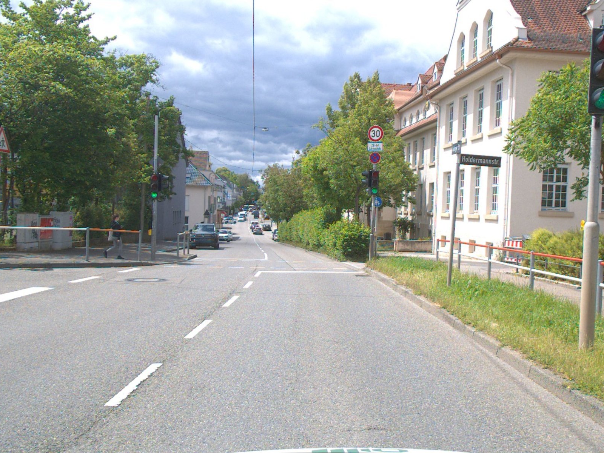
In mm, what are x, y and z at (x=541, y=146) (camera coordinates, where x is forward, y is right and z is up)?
(15250, 6106, 1944)

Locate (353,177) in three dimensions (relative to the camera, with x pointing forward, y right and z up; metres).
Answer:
(27.48, 2.33, 2.11)

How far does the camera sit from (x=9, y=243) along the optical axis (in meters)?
24.0

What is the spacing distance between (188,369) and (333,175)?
70.5 feet

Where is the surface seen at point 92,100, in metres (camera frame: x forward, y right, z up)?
(24.31, -8.22, 4.71)

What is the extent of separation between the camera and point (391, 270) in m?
16.3

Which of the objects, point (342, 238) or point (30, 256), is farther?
point (342, 238)

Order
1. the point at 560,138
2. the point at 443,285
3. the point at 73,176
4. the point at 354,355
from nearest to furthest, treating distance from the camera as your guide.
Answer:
the point at 354,355 < the point at 443,285 < the point at 560,138 < the point at 73,176

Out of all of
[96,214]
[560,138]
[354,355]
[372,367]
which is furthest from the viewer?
[96,214]

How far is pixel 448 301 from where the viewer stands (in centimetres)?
1033

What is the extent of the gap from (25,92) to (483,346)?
68.2 feet

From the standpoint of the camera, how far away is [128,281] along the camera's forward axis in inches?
606

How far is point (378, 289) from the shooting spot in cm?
1440

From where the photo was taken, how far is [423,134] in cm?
5439

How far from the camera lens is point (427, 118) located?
173 ft

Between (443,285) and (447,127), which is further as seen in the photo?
(447,127)

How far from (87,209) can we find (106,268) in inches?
661

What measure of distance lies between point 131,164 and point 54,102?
11800 millimetres

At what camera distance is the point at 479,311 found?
9.02m

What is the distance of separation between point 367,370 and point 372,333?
2.33m

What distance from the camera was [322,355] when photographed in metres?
7.10

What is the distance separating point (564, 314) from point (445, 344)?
2.10 m
